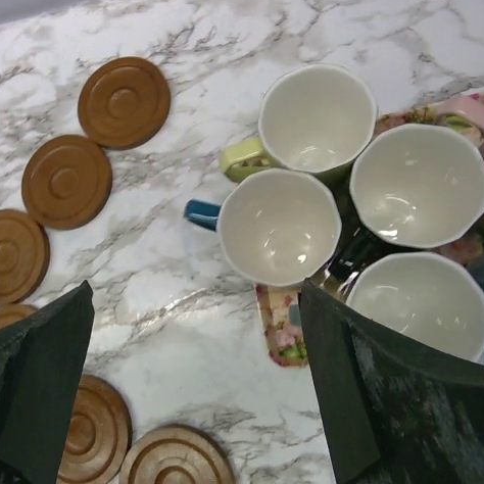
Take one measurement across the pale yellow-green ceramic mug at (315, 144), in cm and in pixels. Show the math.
Physical size ≈ 7.8 cm
Opposite edges: (261, 104), (348, 168)
Size in the image = sqrt((348 - 261)^2 + (168 - 104)^2) = 108 px
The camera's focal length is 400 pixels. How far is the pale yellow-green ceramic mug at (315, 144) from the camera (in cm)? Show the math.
Depth = focal length * physical size / size in the image = 400 * 7.8 / 108 = 28.9 cm
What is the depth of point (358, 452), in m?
0.085
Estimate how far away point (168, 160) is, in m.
0.433
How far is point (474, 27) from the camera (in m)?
0.385
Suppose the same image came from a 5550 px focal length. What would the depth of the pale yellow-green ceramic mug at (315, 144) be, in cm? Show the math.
Depth = focal length * physical size / size in the image = 5550 * 7.8 / 108 = 400.8 cm
